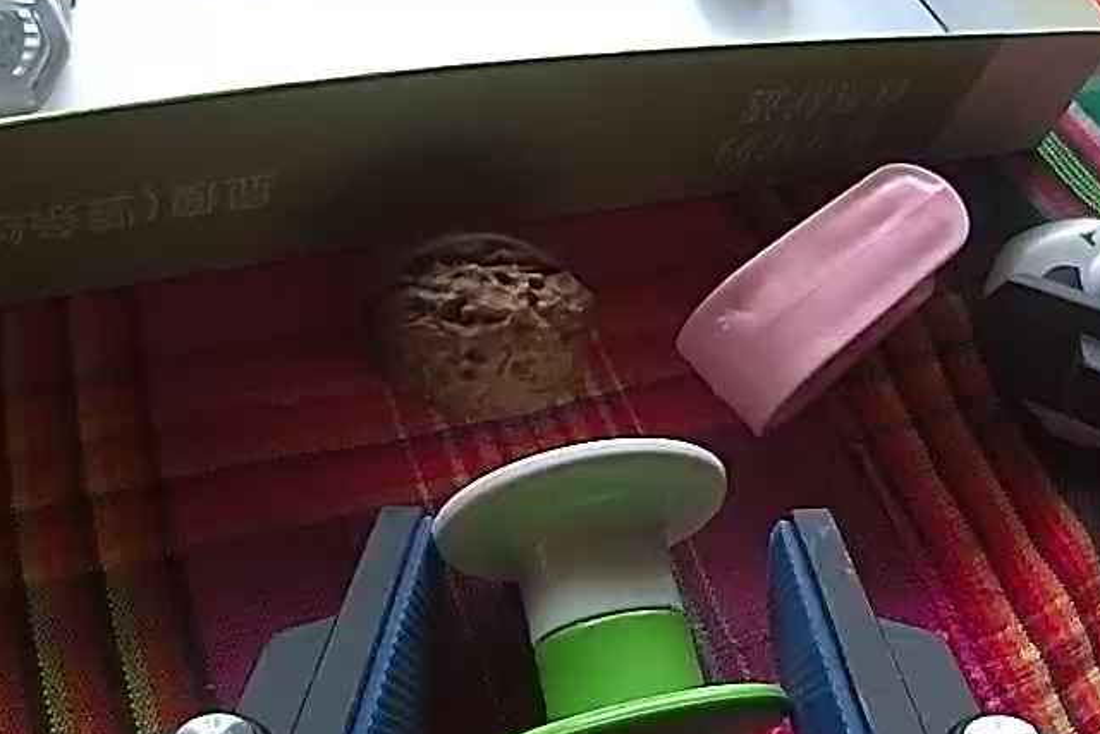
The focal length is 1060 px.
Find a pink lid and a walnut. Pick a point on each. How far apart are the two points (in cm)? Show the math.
Pink lid: at (827, 291), depth: about 14.4 cm
Walnut: at (483, 317), depth: about 12.7 cm
Gap in the image plane: about 4.5 cm
Depth gap = 14.4 - 12.7 = 1.7 cm
Straight-line distance = sqrt(gap in the image plane^2 + depth gap^2) = sqrt(4.5^2 + 1.7^2) = 4.8 cm
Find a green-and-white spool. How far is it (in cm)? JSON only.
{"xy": [604, 609], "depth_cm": 10.6}
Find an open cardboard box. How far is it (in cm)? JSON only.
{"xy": [294, 205], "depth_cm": 13.9}
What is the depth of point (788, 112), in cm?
16.7
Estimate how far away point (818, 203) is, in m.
0.187
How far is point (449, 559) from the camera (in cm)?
11.4
